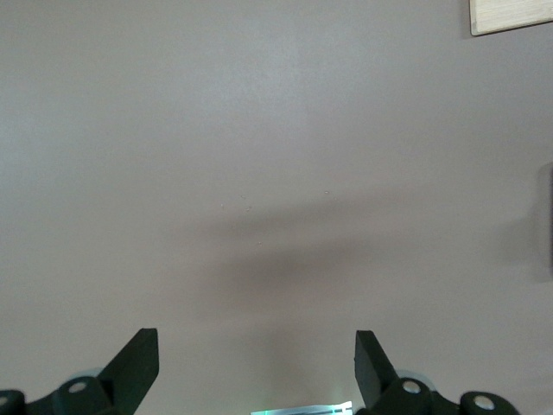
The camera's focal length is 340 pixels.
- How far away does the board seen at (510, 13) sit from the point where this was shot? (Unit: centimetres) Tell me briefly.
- The distance between the lens and the board seen at (510, 13) is 46.8 centimeters.
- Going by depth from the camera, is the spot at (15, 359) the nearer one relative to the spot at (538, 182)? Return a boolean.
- False
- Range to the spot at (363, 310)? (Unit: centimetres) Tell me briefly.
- The spot at (363, 310) sits 58.9 centimeters from the camera.
